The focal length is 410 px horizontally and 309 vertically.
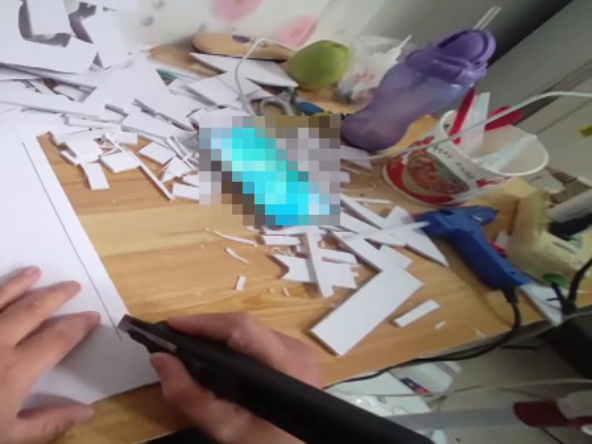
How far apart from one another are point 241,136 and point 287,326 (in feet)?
0.843

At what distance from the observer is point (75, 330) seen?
0.691 feet

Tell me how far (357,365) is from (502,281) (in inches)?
7.98

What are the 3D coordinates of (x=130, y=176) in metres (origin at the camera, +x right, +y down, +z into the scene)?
(-0.146, -0.056, 0.359)

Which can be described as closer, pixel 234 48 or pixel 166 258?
pixel 166 258

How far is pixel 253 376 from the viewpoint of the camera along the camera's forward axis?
19.3 cm

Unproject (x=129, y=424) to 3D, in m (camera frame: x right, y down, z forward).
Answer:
(-0.090, 0.155, 0.224)

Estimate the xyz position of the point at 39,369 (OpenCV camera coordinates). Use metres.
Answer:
(-0.124, 0.102, 0.182)

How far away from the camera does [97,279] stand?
0.266 m

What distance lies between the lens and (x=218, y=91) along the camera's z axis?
51.8 centimetres

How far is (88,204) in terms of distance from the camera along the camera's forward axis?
311 millimetres

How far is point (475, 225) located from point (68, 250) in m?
0.397

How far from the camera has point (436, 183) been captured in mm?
509

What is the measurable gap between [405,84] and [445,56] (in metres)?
0.047

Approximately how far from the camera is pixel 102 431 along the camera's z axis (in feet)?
0.696

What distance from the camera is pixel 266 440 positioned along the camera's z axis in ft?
0.678

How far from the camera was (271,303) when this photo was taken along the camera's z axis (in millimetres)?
338

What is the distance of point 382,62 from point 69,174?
20.36 inches

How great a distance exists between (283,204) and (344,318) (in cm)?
13.0
